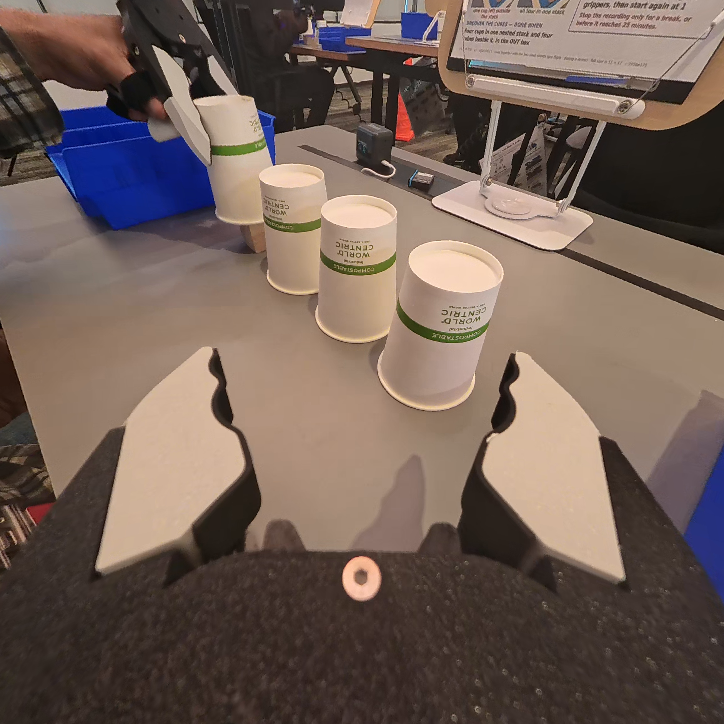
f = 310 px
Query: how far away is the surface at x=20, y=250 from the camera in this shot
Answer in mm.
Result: 405 mm
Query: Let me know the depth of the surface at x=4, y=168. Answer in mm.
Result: 2544 mm
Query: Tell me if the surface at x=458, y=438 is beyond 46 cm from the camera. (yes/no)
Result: no
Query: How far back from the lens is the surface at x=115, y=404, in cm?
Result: 25.6 cm
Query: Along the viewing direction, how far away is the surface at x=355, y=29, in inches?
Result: 80.5 in
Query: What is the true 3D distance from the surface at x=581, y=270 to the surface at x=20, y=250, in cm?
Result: 72.9 cm
